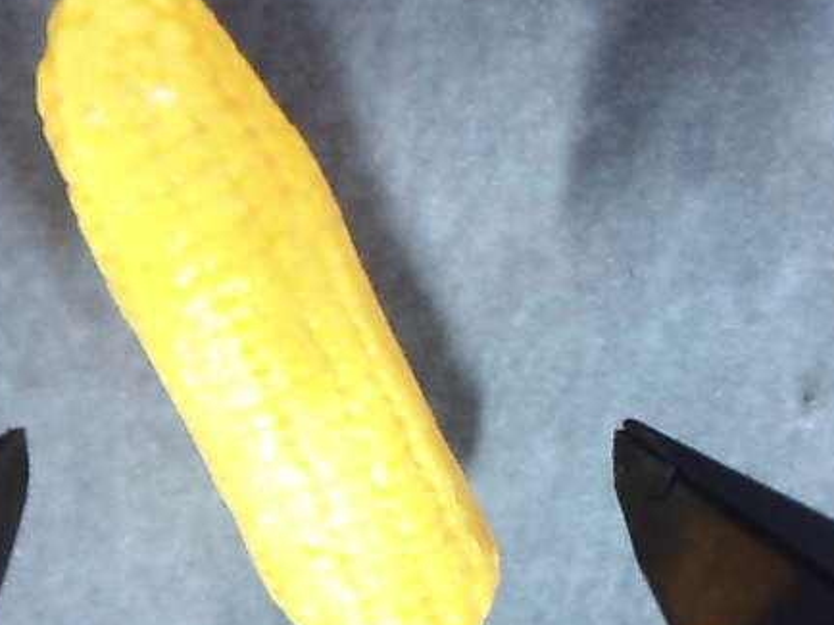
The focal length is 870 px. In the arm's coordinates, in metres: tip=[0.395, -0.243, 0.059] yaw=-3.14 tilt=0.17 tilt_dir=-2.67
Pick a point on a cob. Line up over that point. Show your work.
Cob: pixel (260, 393)
Going straight down, the gripper lands at: (319, 443)
Offset right in the image ≈ -0.009 m
Offset up in the image ≈ 0.008 m
Image right, in the arm's axes = (cos(yaw), sin(yaw)) = (cos(-3.14), sin(-3.14)) = (-1.000, -0.002)
Image up, in the arm's axes = (-sin(yaw), cos(yaw)) = (0.002, -1.000)
Move = offset right * image right + offset up * image up = -0.009 * (-1.000, -0.002) + 0.008 * (0.002, -1.000) = (0.009, -0.008) m
Goal = tip + move = (0.395, -0.243) + (0.009, -0.008) = (0.404, -0.251) m
Distance to move = sqrt(0.009^2 + (-0.008)^2) = 0.012 m
Already lined up (within 0.02 m)? 0.012 < 0.02, so yes
